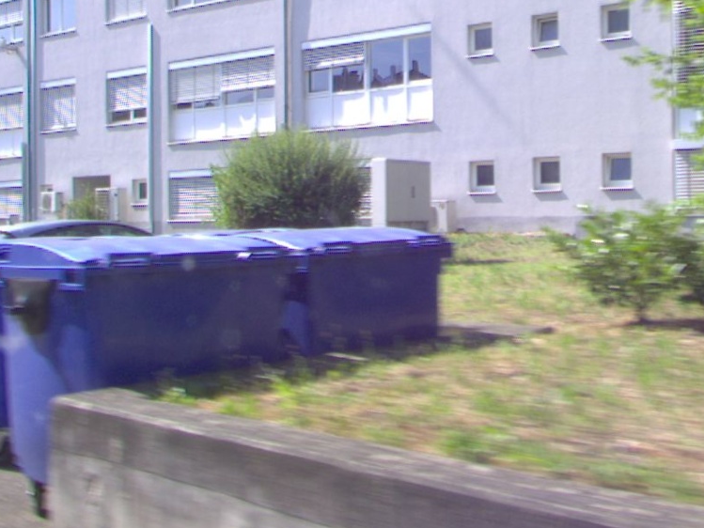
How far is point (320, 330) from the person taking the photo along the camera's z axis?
17.2 feet

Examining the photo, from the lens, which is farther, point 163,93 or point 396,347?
point 163,93

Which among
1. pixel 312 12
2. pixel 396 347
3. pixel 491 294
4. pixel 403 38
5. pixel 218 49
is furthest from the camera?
pixel 218 49

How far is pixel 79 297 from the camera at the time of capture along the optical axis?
4331mm

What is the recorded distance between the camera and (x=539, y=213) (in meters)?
20.2

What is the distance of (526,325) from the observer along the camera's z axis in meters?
6.20

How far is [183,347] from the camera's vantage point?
452 centimetres

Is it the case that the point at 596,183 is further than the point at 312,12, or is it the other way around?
the point at 312,12

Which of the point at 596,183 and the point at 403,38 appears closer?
the point at 596,183

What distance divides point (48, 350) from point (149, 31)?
25354mm

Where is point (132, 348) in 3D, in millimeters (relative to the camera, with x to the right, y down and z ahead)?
(-973, 356, 4360)

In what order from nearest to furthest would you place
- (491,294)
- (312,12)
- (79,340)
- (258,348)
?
(79,340), (258,348), (491,294), (312,12)

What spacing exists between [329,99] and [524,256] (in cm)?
1036

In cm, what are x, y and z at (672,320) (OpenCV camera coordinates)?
(212, 36, 590)

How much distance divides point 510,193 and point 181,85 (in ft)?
38.1

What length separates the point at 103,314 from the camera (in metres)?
4.29

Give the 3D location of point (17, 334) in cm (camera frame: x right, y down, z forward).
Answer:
(-160, 32, 477)

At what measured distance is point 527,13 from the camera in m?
20.1

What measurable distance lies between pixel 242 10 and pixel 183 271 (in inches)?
884

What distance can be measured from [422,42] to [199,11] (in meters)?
6.47

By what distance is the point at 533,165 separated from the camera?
20224 millimetres

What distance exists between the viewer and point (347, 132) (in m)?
23.6

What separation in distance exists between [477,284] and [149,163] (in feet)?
65.3
